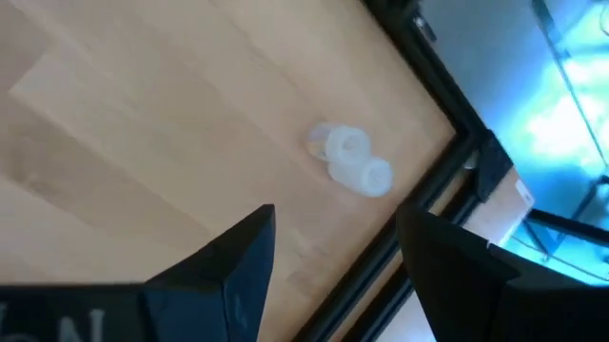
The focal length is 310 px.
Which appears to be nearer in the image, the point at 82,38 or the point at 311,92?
the point at 82,38

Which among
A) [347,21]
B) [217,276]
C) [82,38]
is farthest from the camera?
[347,21]

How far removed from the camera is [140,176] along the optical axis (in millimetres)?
241

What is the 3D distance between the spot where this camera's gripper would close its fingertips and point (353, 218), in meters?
0.219

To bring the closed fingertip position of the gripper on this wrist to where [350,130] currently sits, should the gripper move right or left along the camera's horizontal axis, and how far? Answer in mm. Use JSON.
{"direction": "right", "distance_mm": 25}

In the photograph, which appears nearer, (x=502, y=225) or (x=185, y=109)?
(x=185, y=109)

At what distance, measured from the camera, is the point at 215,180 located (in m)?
0.263

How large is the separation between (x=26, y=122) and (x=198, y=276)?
230mm

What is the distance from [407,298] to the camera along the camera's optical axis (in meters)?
0.345

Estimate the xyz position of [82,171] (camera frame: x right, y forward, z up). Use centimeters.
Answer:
(-16.3, 22.6, 0.0)

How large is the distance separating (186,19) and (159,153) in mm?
105

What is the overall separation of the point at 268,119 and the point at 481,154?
24.0 cm

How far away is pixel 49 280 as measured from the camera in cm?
23.0

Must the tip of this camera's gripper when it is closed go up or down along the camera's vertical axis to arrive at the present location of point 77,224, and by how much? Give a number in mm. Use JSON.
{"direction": "down", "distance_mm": 22}

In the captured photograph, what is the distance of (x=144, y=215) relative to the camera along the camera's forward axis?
247 millimetres

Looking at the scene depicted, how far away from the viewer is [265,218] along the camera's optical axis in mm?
99

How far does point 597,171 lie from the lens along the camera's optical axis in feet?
6.678

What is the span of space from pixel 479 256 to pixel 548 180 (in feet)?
7.663

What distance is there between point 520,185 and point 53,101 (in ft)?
1.643

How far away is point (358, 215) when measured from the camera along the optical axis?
0.323 m

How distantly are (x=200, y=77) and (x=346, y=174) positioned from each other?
14.2 centimetres

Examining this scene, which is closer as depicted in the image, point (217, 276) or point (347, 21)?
point (217, 276)

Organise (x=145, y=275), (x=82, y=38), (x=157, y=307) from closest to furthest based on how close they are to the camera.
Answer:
1. (x=157, y=307)
2. (x=82, y=38)
3. (x=145, y=275)

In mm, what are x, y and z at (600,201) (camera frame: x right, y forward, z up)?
(2059, 2120, -209)

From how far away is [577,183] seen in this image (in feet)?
6.541

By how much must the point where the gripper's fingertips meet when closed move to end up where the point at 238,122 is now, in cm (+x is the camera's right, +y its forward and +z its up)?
(-6.6, 15.1, 6.0)

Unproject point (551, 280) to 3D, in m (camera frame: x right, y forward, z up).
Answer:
(0.049, 0.060, -0.022)
